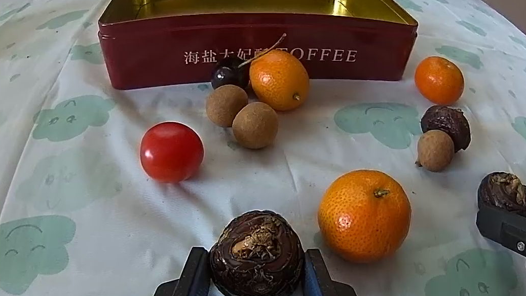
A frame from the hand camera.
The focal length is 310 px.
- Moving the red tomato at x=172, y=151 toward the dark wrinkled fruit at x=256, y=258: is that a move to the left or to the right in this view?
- Right.
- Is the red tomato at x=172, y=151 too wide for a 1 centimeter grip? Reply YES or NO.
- YES.
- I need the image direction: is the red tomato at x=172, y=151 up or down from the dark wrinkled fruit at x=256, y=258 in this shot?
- Up.
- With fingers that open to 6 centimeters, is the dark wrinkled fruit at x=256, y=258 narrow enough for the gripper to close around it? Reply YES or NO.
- YES.
